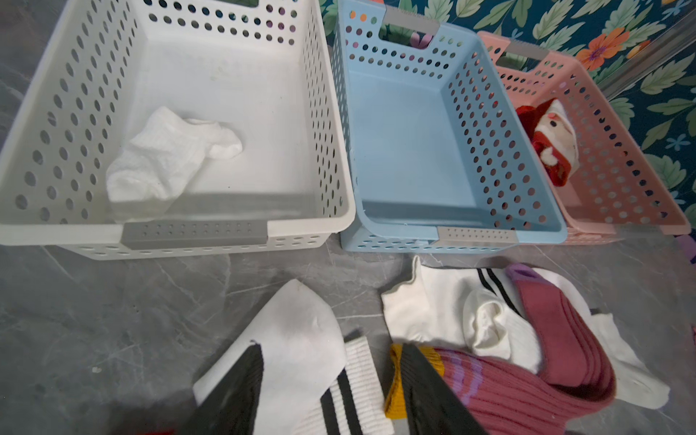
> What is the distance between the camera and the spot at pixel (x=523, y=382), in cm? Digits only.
21.8
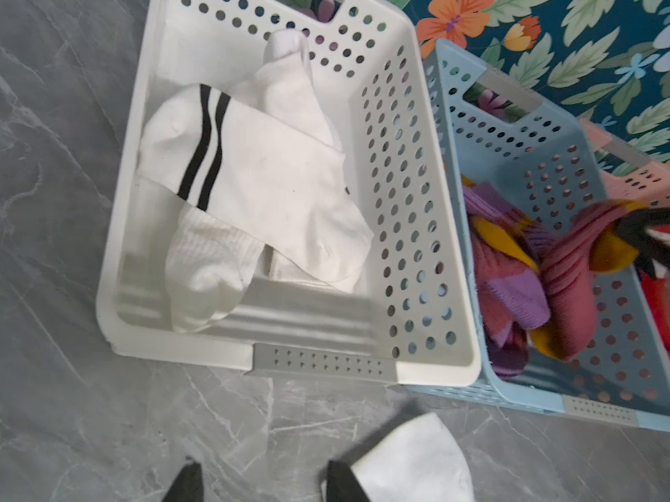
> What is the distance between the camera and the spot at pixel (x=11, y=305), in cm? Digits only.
17.5
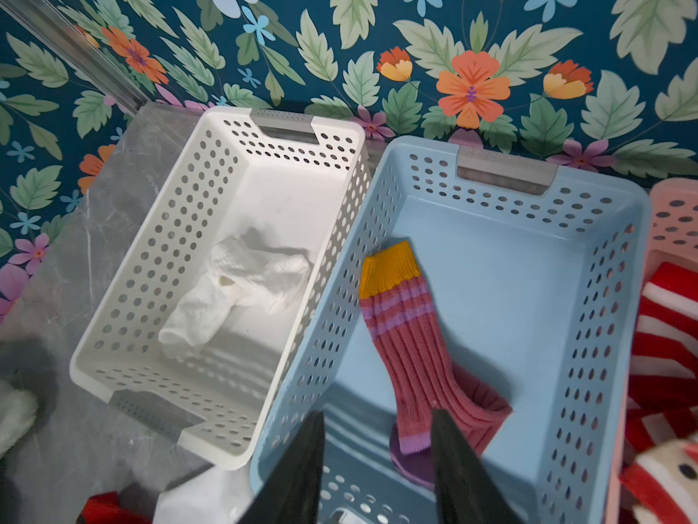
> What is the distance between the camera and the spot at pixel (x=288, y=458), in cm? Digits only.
7.3
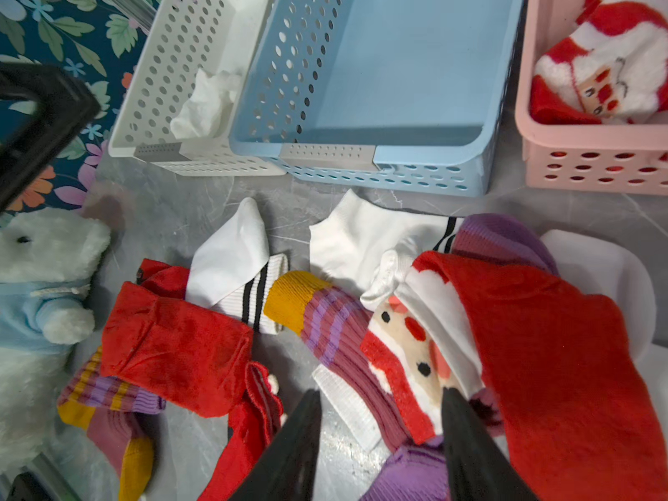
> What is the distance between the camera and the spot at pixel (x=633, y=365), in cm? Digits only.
12.5
